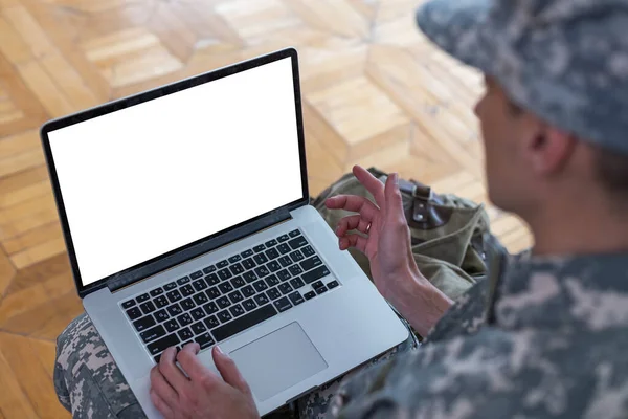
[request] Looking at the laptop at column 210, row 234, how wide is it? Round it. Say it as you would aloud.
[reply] Thirty-three centimetres.
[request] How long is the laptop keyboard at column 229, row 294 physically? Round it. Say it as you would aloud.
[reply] Twenty-five centimetres.
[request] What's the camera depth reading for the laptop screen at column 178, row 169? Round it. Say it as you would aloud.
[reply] One hundred fifty-five centimetres.
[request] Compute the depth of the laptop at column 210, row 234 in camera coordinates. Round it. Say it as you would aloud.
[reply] One hundred sixty centimetres.
